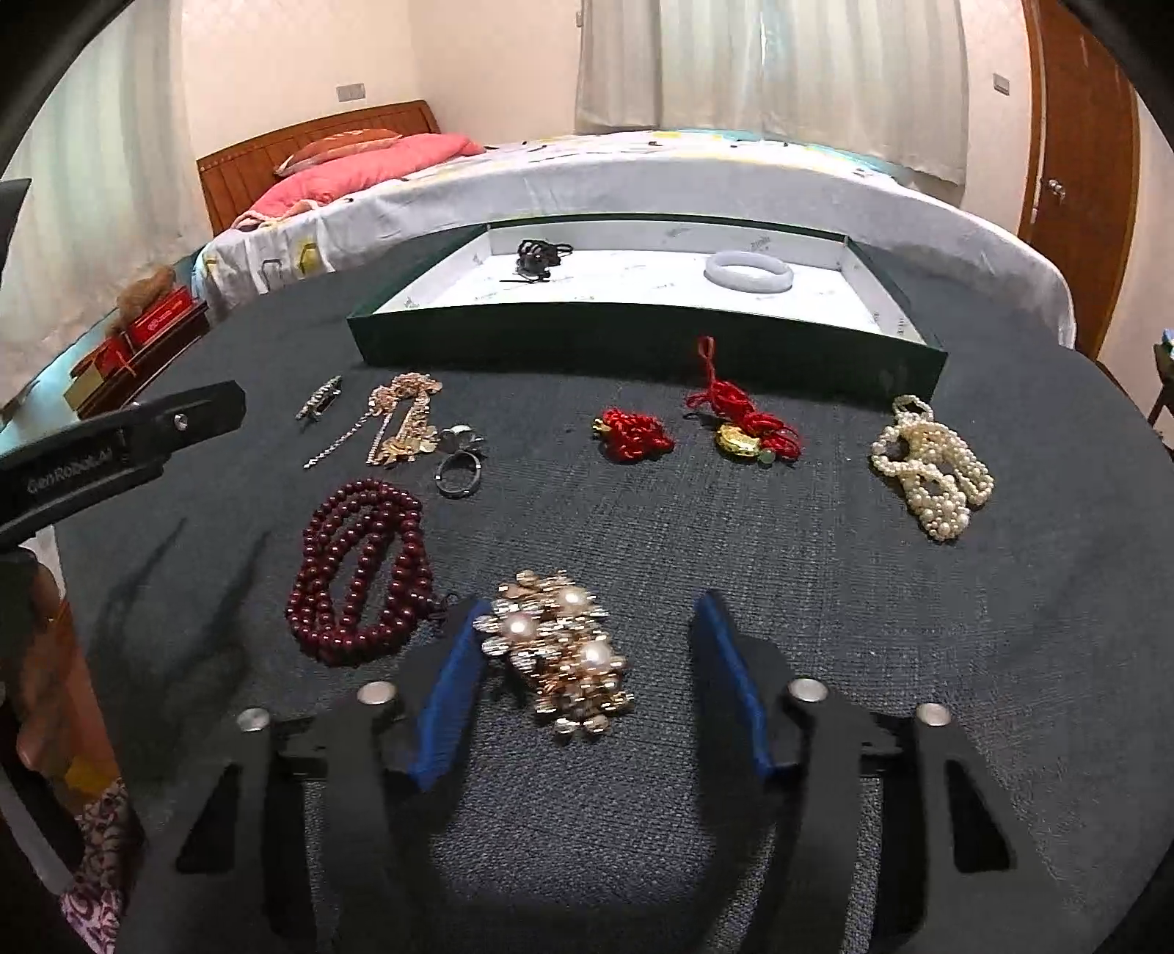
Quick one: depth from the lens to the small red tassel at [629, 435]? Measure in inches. About 6.6 in.
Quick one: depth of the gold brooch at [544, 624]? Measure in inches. About 4.4 in.
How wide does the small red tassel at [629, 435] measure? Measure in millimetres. That'd be about 18 mm.
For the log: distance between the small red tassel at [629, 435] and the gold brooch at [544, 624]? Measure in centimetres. Roughly 8.2 cm.
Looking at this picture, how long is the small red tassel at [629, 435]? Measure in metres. Around 0.030 m, longest side.
